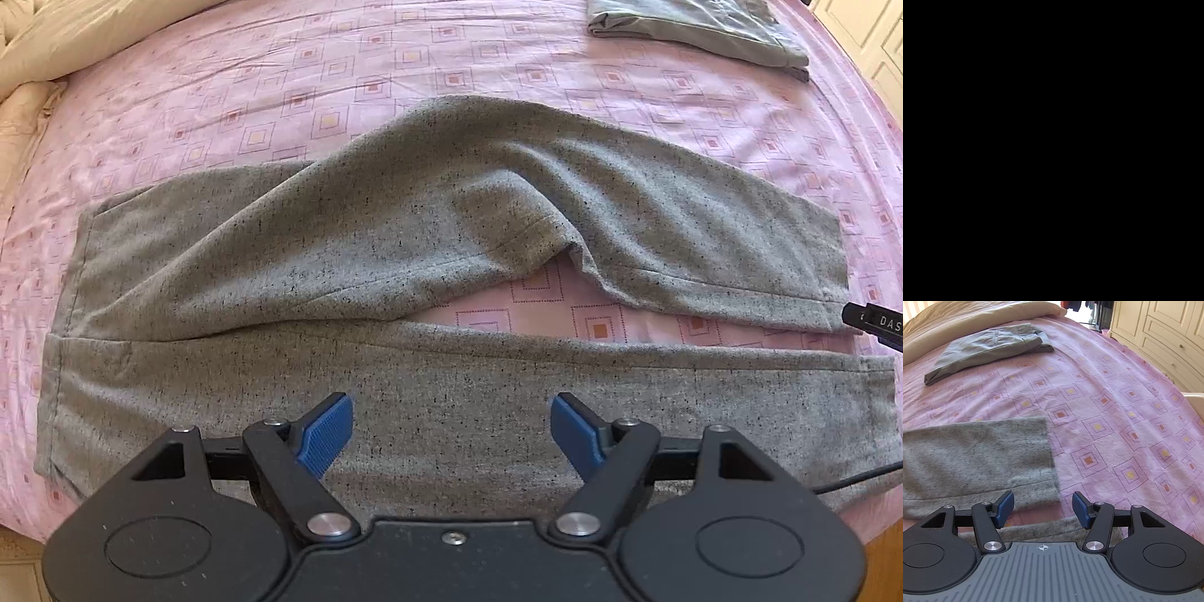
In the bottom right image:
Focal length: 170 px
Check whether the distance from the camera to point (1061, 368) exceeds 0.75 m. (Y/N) N
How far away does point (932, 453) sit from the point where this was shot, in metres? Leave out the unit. 0.215
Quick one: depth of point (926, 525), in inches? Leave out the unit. 2.4
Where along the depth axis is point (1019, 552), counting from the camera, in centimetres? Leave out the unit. 5.3
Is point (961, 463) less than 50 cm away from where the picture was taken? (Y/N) Y
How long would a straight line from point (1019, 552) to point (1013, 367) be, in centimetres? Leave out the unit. 36.2
